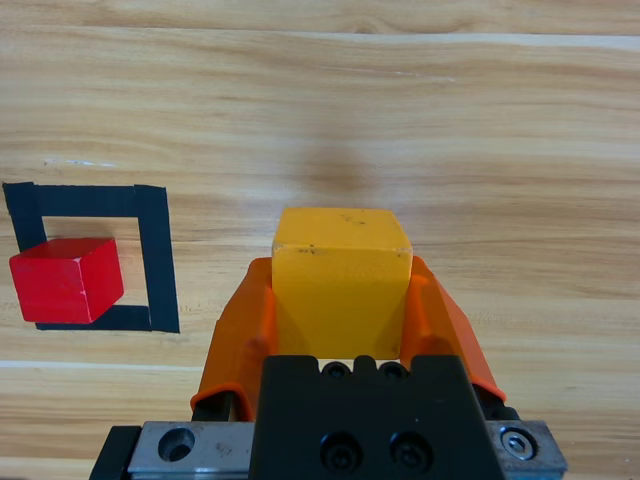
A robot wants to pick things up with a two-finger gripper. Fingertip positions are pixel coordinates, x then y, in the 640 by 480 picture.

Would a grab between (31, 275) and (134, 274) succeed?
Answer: Yes

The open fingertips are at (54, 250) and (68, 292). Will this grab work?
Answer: No

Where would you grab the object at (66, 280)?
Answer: [[55, 223], [130, 303]]

